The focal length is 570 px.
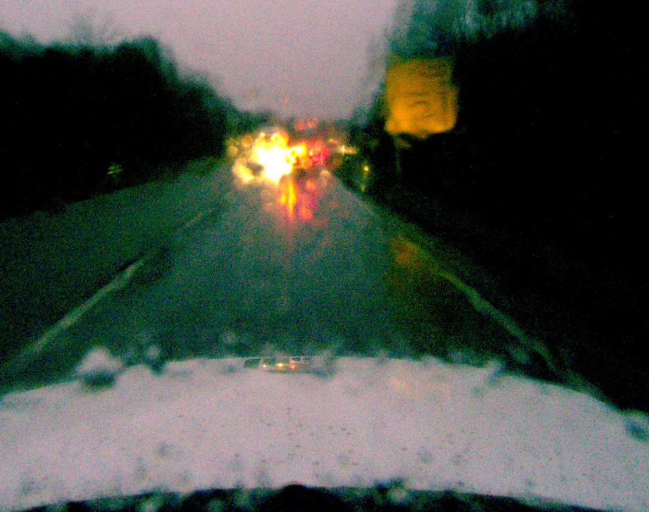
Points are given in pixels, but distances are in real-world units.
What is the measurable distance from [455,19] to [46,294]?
16.8 meters

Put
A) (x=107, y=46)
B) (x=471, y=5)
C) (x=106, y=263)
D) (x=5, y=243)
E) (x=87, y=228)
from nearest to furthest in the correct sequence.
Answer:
(x=106, y=263) < (x=5, y=243) < (x=87, y=228) < (x=471, y=5) < (x=107, y=46)

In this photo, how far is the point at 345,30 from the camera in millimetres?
18743

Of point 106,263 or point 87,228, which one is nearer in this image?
point 106,263

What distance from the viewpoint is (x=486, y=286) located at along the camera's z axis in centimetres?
651

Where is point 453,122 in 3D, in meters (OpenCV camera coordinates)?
(4.44, -4.50, 19.41)

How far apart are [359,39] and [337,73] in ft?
4.52

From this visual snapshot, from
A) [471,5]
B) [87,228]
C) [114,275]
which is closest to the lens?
[114,275]

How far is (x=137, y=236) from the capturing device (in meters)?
9.31

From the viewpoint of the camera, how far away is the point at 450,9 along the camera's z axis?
60.6 ft

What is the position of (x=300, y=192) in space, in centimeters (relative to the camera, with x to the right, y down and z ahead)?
(-115, -322, 2893)

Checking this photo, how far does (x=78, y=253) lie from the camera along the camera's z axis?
801 centimetres

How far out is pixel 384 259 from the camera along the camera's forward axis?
20292 millimetres

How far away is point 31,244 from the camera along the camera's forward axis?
8.93m

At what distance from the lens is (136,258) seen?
24.3ft

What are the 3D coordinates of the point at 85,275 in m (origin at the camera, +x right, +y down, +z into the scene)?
(-2.79, 0.22, 6.69)

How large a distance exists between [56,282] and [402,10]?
15811 mm

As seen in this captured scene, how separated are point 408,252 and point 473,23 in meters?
7.98

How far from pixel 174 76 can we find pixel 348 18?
38038 millimetres

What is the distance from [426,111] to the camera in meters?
19.4

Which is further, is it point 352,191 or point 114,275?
point 352,191

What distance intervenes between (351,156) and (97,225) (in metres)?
10.8

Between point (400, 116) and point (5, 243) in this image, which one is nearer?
point (5, 243)
